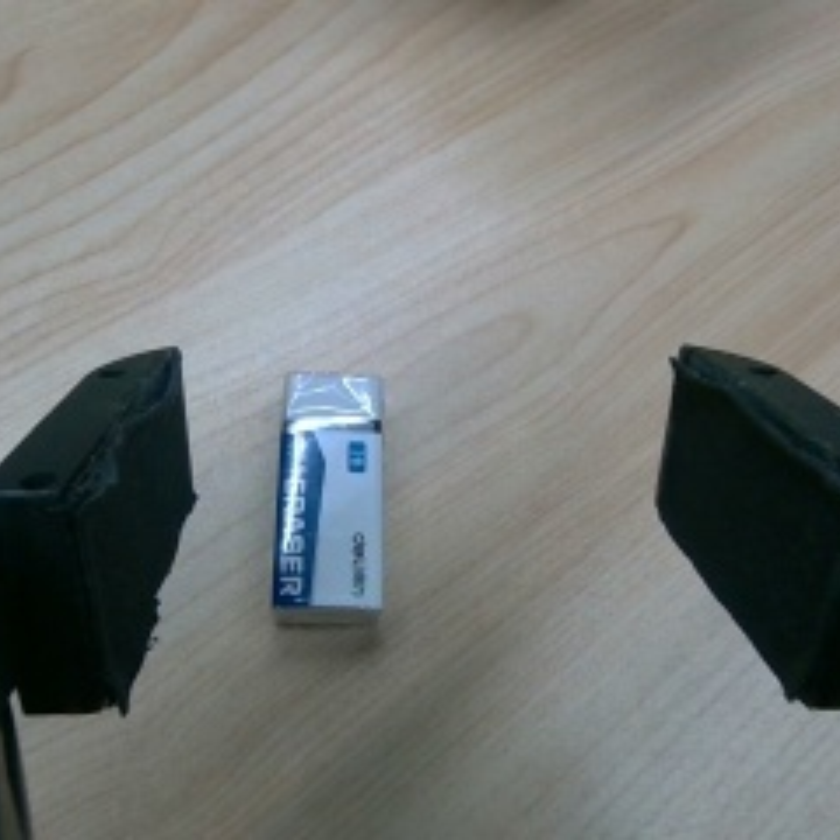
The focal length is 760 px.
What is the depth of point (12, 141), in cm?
17.3
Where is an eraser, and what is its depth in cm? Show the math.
Pixel: (330, 477)
Endpoints: (329, 376), (329, 621)
Size in the image = 621 - 376 = 245 px
Actual size ≈ 4.2 cm
Depth = focal length × actual size / size in the image = 760 × 4.2 / 245 = 13.0 cm
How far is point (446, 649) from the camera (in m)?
0.127
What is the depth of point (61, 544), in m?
0.070
